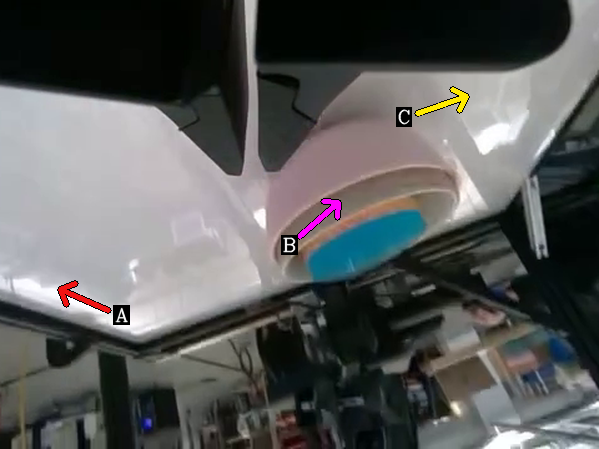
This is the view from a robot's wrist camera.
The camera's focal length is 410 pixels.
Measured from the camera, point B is 30 centimetres away.
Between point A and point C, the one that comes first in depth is point C.
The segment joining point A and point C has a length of 44 centimetres.
